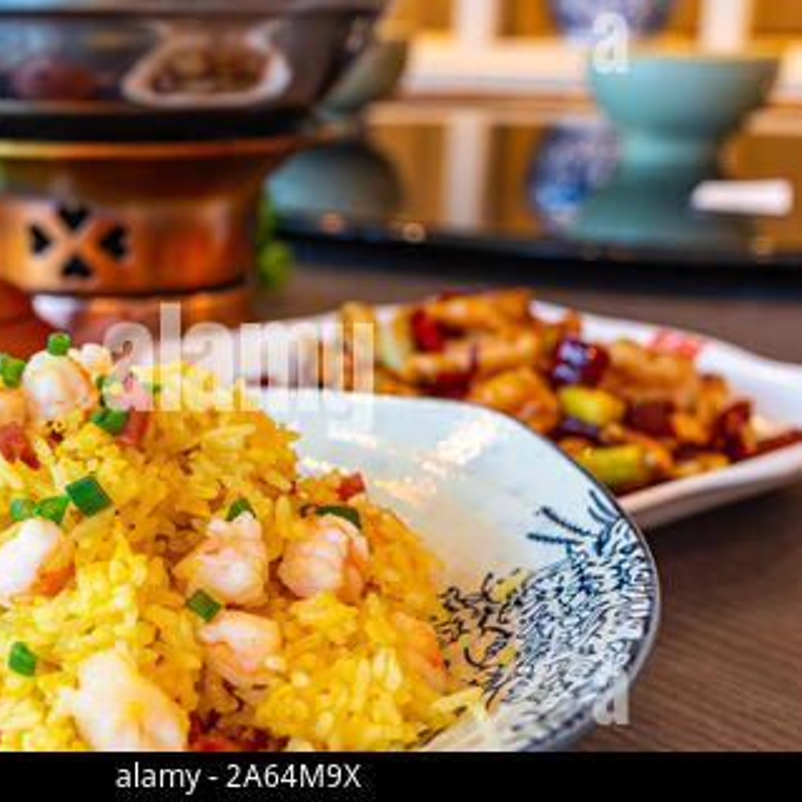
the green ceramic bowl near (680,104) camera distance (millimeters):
1264
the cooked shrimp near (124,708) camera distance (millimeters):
482
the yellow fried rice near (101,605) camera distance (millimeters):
502
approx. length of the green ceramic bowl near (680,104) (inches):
4.6
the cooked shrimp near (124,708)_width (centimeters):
2.3
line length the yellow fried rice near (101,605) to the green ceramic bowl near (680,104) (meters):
0.877
